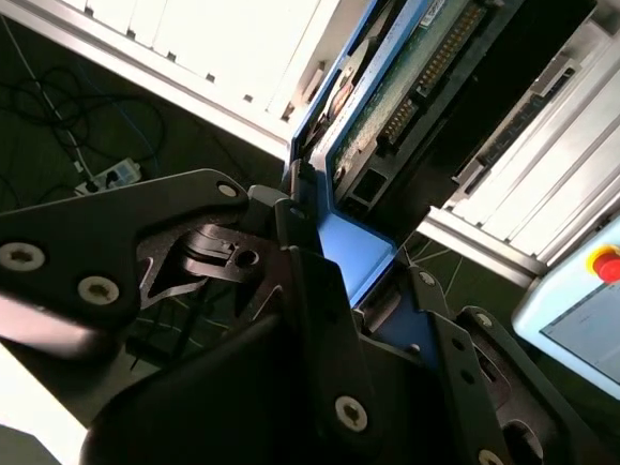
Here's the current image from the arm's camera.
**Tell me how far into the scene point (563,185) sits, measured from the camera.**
44.0 cm

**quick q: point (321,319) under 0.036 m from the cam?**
no

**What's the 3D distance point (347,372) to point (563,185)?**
45.5 cm

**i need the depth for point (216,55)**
39.3 cm

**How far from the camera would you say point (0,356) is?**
6.4 cm

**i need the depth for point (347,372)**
7.3 cm

